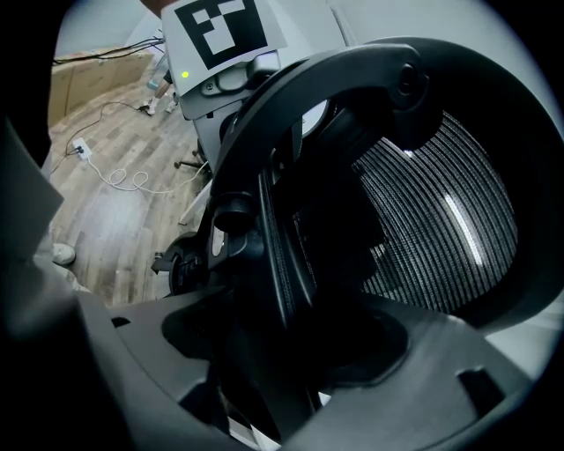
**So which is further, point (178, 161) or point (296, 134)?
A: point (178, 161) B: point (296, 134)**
A: point (178, 161)

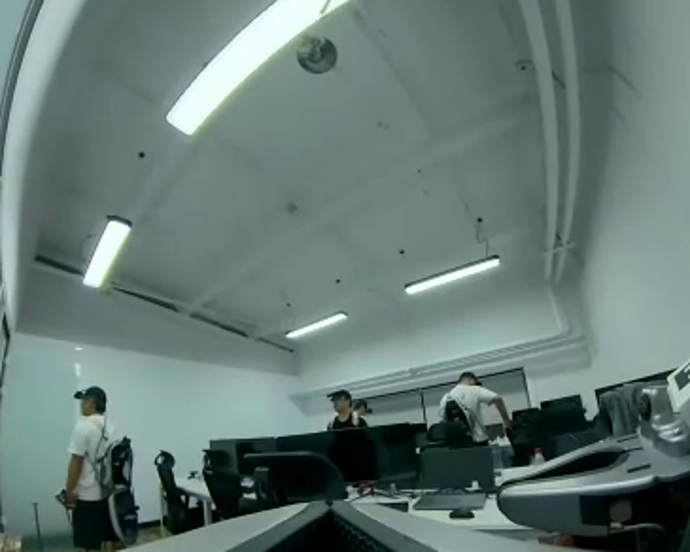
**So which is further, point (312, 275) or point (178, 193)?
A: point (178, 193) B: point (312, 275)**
B: point (312, 275)

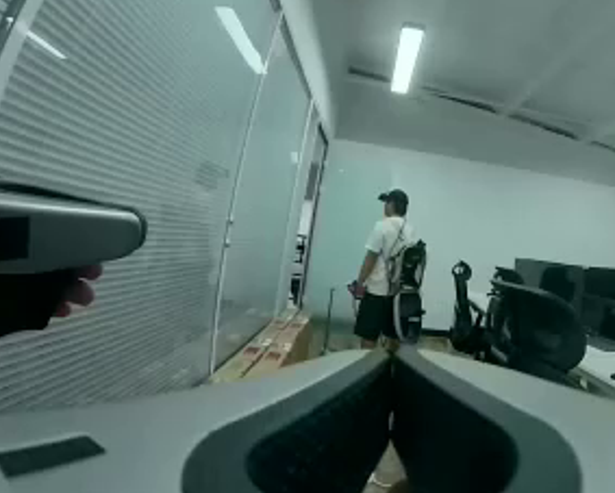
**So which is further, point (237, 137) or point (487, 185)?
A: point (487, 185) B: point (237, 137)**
A: point (487, 185)

